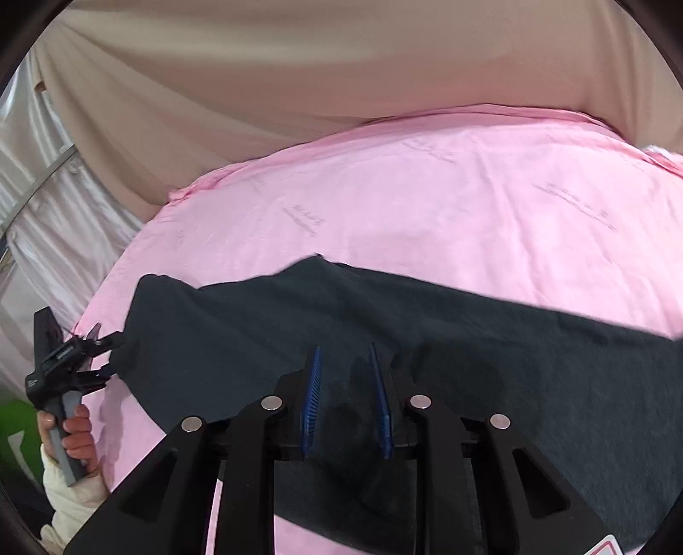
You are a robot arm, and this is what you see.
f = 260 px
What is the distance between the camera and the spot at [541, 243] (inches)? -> 6 inches
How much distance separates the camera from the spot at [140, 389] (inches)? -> 8 inches
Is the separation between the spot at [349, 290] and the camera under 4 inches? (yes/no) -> no
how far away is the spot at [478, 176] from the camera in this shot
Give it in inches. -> 8 inches
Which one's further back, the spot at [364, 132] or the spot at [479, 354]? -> the spot at [364, 132]
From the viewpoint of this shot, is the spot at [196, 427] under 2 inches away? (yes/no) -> no
